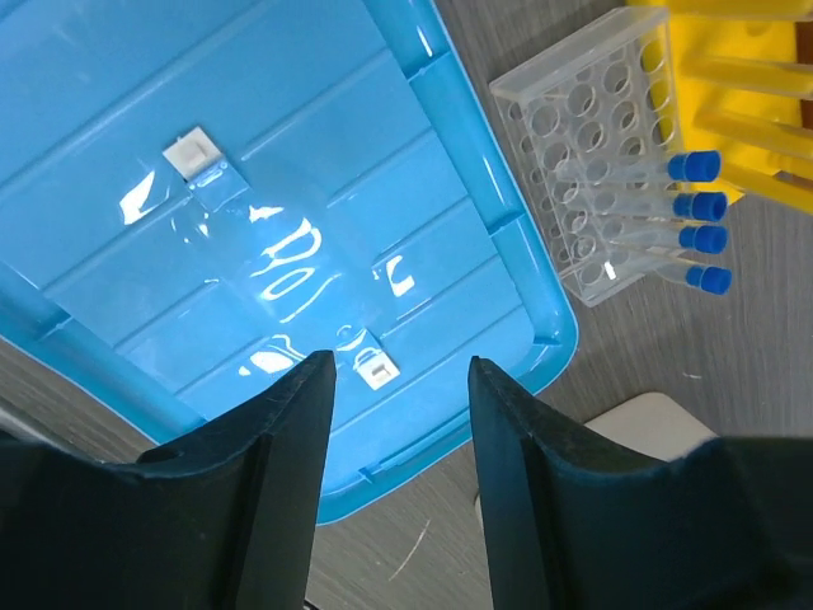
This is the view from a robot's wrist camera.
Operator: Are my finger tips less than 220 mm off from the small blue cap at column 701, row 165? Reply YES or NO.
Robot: YES.
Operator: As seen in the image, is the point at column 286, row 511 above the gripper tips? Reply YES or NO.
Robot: NO.
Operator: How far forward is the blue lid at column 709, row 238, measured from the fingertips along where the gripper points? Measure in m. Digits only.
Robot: 0.083
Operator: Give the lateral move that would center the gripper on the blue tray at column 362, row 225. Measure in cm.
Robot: left 2.1
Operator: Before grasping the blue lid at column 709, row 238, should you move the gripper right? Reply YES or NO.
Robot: YES.
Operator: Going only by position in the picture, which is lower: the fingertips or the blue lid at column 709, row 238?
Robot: The fingertips.
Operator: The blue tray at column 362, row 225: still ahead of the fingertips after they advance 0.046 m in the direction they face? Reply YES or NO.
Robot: YES.
